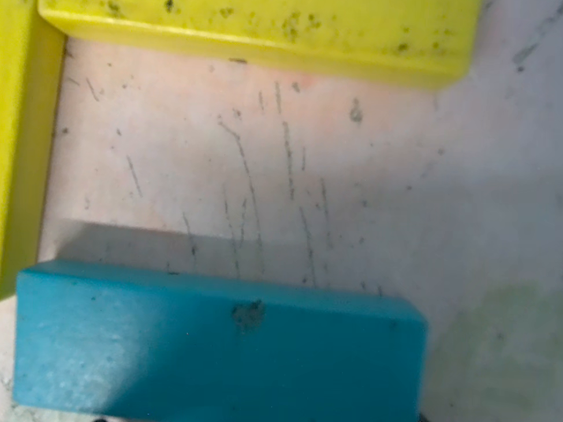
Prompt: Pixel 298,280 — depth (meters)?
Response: Estimated at 0.099 m.

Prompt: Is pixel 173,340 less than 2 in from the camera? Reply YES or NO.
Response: NO

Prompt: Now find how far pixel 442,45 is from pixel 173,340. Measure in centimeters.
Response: 8.0 cm or so.

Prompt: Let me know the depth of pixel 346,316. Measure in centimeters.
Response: 8.5 cm.

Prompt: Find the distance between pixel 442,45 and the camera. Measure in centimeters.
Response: About 8.1 cm.

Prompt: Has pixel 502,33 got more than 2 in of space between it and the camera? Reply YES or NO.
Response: YES

